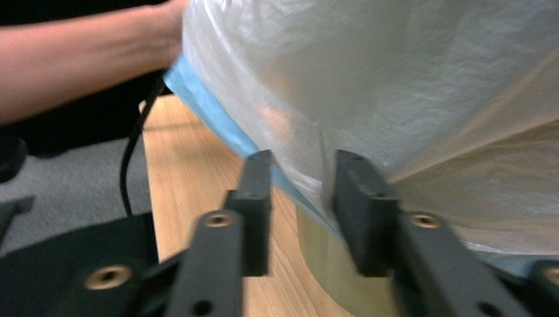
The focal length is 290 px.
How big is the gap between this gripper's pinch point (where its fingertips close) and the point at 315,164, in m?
0.01

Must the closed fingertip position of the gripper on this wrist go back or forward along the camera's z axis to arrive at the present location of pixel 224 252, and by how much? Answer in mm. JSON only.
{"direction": "back", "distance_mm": 53}

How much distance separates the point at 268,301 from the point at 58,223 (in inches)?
45.73

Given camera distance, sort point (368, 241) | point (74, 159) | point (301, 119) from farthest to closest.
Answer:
point (74, 159), point (301, 119), point (368, 241)

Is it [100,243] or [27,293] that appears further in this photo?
[100,243]

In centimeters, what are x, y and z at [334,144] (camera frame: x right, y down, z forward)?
(2.3, -0.5, 11.8)

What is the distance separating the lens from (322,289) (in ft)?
0.64

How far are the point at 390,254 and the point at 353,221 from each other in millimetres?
13

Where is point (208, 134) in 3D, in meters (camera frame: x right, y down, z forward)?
(-0.091, -0.031, 0.374)

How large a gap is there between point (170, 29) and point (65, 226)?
1.07 meters

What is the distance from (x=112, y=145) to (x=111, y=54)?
1.36 meters

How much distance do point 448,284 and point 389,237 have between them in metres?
0.03

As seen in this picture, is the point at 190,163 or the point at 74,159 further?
the point at 74,159

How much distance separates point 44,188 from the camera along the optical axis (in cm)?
118.8

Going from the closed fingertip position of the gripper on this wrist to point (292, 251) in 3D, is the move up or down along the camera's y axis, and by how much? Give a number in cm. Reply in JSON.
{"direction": "down", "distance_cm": 6.5}

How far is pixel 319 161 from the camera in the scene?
0.403ft

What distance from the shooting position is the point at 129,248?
0.926ft

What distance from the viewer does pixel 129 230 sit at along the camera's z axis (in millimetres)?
303

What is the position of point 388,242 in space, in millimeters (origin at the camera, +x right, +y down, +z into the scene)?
(30, 23, 78)

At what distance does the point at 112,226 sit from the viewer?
1.009ft

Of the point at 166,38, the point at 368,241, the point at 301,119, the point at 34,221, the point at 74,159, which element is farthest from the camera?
the point at 74,159

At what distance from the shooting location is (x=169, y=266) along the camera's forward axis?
0.06m

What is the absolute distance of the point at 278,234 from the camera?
0.771 ft

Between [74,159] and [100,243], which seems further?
[74,159]

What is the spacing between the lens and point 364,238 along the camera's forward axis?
0.08 meters

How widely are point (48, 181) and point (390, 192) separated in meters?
1.54

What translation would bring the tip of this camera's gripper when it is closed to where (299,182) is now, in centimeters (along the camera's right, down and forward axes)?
(0.1, 0.5, 1.7)
